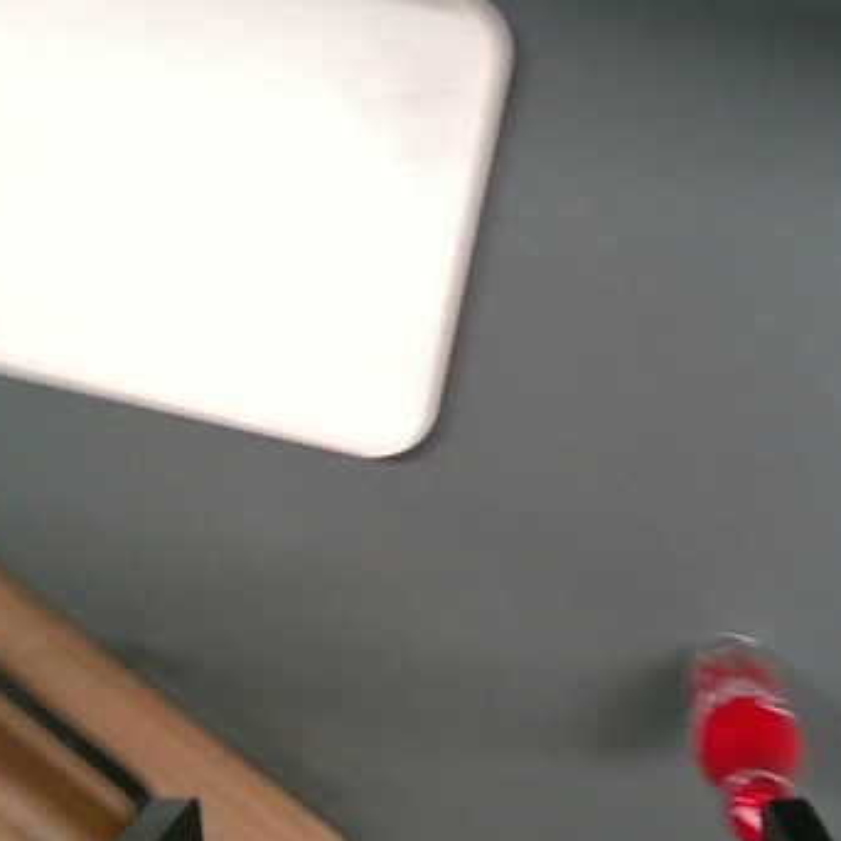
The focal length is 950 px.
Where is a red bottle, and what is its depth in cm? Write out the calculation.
Pixel: (746, 731)
Edge pixels: (697, 757), (794, 721)
Size in pixels = √((794 − 697)² + (757 − 721)²) = 103 px
Physical size ≈ 5.2 cm
Distance from the camera = focal length × physical size / size in pixels = 950 × 5.2 / 103 = 48.0 cm
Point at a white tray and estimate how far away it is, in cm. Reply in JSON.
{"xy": [170, 173], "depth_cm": 57.0}
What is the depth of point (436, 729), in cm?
60.3
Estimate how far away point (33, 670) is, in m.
0.554
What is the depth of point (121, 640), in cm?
61.8
